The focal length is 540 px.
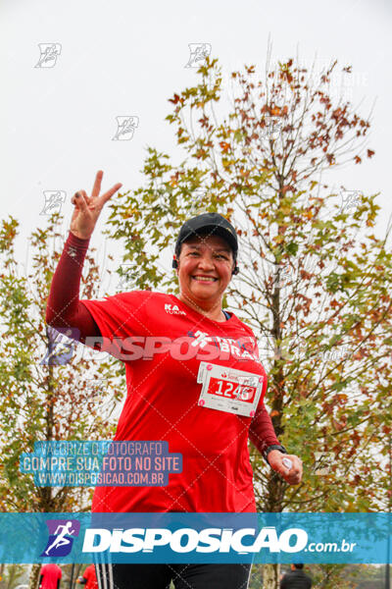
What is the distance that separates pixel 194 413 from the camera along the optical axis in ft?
6.70

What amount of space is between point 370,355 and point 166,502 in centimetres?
322

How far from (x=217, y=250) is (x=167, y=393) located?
0.72m

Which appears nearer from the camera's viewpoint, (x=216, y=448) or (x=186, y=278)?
(x=216, y=448)

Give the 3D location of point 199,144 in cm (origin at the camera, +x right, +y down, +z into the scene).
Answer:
(3, -152, 546)

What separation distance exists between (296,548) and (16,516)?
6128 millimetres

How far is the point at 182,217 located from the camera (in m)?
5.00

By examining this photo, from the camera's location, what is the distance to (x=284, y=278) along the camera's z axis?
5.43 meters

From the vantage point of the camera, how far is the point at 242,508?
210 centimetres

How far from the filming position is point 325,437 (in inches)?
179

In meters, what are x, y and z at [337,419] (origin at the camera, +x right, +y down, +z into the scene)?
(1.17, 1.03, 4.43)

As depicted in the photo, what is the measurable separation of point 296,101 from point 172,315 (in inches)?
171

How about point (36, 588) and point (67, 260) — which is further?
point (36, 588)

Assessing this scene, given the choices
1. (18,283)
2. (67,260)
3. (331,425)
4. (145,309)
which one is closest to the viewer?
(67,260)

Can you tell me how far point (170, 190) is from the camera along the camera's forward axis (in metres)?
5.02

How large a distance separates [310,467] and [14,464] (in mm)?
4137

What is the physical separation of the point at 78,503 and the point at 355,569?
29.3ft

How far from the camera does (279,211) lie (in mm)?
4844

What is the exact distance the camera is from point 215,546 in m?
2.00

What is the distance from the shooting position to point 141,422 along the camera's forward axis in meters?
2.01

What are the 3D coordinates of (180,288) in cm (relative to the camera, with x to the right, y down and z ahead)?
(-7, -3, 245)

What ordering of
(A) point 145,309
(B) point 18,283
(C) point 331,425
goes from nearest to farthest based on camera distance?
(A) point 145,309
(C) point 331,425
(B) point 18,283

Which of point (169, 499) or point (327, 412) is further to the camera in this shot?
point (327, 412)
